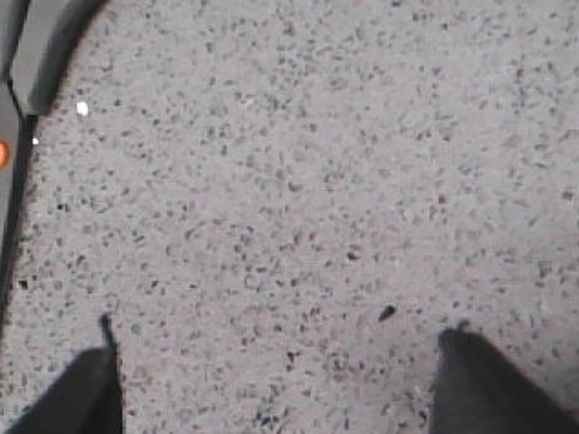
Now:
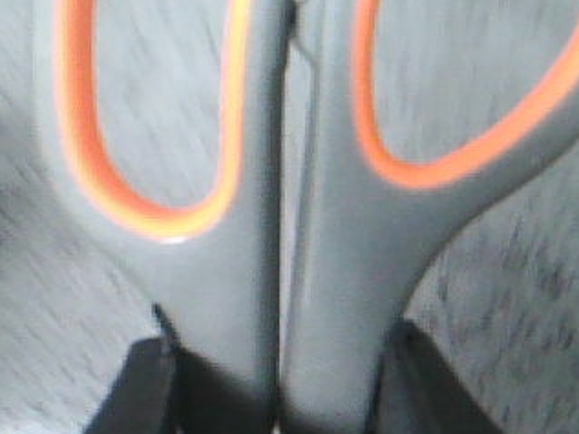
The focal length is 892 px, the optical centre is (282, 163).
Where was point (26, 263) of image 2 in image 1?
out of view
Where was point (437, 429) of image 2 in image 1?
on the gripper
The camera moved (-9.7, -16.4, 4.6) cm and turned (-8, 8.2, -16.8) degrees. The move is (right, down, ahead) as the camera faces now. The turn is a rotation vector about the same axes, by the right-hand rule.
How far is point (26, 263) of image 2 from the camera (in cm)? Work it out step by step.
Match in image 1: out of view, so can't triangulate
Depth ≈ 23.3 cm
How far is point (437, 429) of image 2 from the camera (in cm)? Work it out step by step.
Match in image 1: it moves with the camera, so can't triangulate
Depth ≈ 8.7 cm
